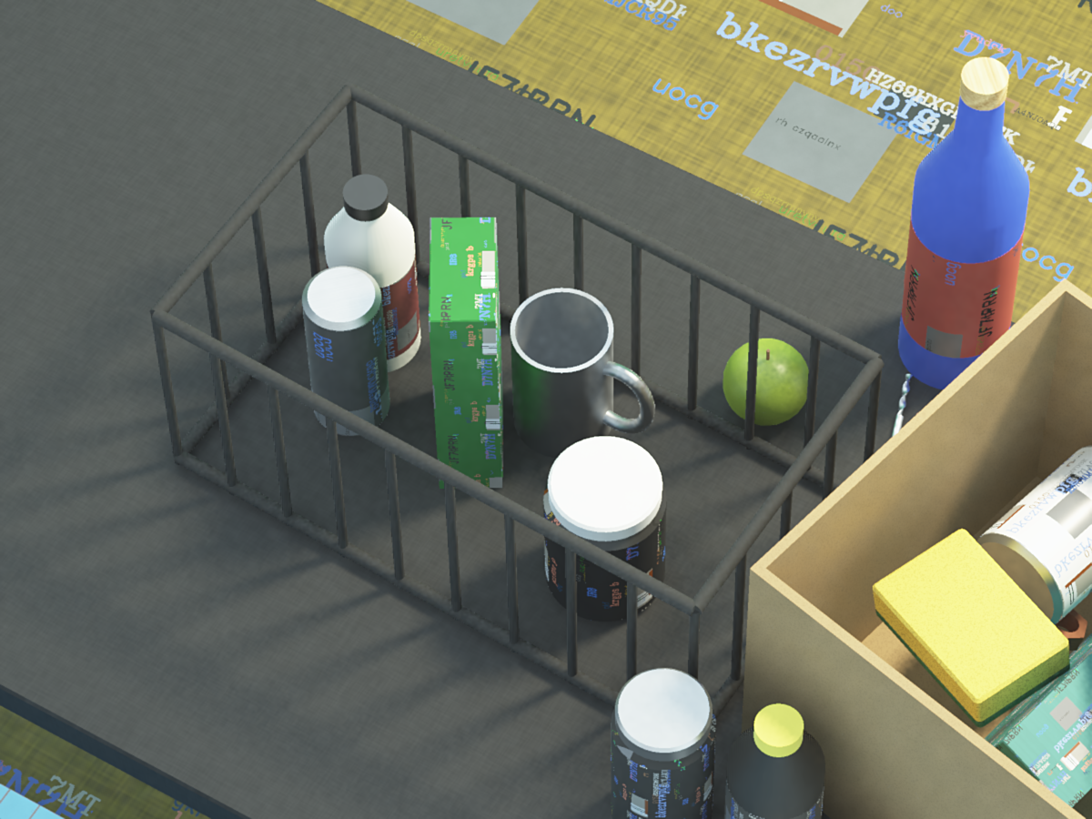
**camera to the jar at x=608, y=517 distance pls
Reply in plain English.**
It's roughly 2.64 meters from the lens.

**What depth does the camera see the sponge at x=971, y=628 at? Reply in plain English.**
I'd say 2.54 meters.

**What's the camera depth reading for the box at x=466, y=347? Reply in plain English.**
The box at x=466, y=347 sits about 2.65 meters away.

